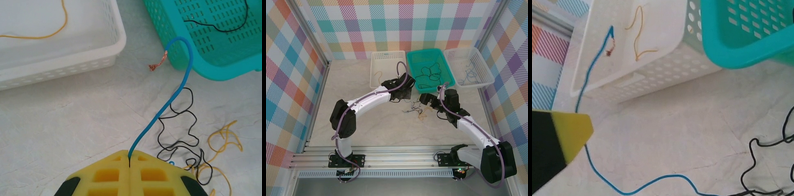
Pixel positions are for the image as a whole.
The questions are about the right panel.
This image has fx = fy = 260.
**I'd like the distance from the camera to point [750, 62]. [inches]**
Point [750, 62] sits about 5.9 in away.

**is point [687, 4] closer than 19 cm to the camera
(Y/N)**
N.

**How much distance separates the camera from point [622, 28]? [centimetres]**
Its depth is about 51.3 cm.

